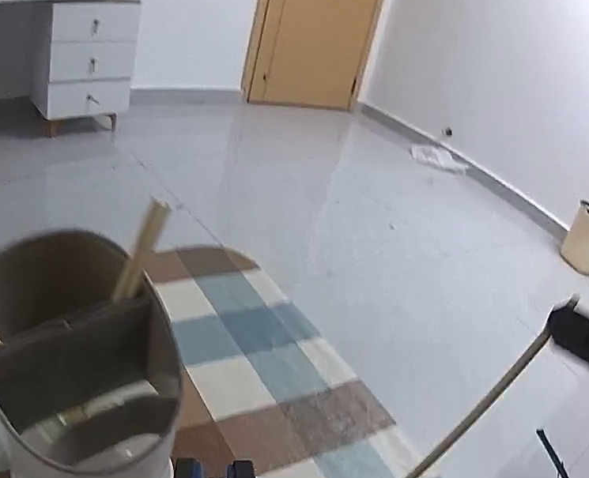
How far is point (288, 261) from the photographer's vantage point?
1.317 metres

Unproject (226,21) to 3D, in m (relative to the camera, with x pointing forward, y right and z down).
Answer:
(2.385, -0.303, -1.164)

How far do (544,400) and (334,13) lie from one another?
241.3cm

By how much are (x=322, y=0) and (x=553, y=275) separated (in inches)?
75.52

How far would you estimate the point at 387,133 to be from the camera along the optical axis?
297.0 centimetres

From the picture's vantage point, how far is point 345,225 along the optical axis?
1619 millimetres

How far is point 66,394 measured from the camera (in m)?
0.243

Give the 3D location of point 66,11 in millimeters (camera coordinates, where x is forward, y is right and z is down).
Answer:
(1451, -733, -848)

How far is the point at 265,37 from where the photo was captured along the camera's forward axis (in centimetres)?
257.3

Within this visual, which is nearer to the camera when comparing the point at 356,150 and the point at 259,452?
the point at 259,452

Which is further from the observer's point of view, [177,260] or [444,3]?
[444,3]

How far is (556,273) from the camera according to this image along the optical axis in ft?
6.255

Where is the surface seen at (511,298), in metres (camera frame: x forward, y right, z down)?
(1.550, 0.748, 0.162)

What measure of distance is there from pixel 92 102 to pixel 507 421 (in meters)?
1.730

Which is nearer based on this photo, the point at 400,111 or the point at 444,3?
the point at 444,3

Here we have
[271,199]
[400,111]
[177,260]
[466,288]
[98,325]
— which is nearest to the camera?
[98,325]

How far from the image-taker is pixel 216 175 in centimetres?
170.5

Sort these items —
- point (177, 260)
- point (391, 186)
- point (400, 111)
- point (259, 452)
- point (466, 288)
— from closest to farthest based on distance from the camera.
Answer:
point (259, 452)
point (177, 260)
point (466, 288)
point (391, 186)
point (400, 111)

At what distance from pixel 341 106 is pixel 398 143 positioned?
58.3 cm

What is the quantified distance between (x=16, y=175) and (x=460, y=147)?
232.5cm

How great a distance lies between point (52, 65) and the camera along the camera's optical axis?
1.533m

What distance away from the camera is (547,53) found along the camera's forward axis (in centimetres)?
219.1

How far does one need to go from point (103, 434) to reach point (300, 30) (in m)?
2.787
